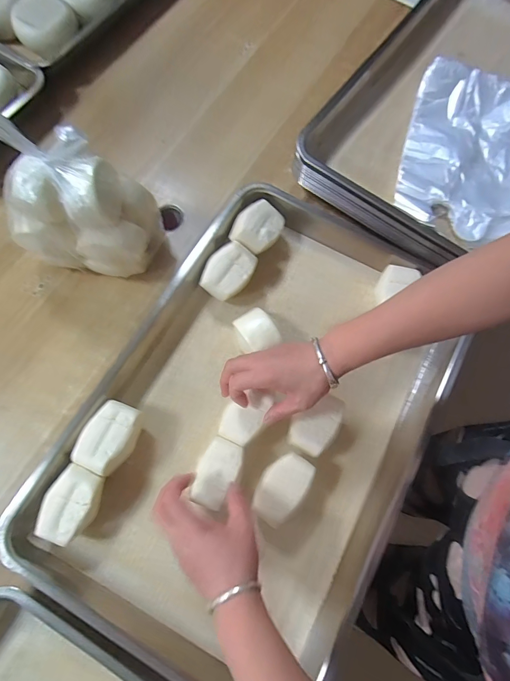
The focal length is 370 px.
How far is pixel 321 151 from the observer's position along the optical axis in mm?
600

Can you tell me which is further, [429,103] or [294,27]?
[294,27]

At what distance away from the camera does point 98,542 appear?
0.436 m

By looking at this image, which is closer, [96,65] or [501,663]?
[501,663]

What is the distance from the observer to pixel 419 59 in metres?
0.669

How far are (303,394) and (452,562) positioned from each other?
24.1 cm

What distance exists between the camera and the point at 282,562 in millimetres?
442

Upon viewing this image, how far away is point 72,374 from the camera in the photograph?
0.518 meters

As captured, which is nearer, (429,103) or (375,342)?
(375,342)

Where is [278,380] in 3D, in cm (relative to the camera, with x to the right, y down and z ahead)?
(2.6, 4.5, 40.2)

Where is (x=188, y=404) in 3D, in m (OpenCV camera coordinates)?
(-0.093, 0.090, 0.502)

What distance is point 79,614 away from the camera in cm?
37.6

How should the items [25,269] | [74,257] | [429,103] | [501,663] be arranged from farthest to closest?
1. [429,103]
2. [25,269]
3. [74,257]
4. [501,663]

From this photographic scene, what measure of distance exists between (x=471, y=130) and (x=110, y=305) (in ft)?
2.094

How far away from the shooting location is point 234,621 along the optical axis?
298 mm

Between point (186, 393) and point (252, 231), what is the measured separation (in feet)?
0.807

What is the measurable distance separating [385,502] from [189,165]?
637 mm

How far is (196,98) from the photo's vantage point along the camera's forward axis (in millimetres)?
733

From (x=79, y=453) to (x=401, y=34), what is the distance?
0.813m

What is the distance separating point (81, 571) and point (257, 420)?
274 mm

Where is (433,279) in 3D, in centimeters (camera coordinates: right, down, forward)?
(17.0, -5.7, 35.2)

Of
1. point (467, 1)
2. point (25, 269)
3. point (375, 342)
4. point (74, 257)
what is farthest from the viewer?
point (467, 1)

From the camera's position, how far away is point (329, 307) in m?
0.562
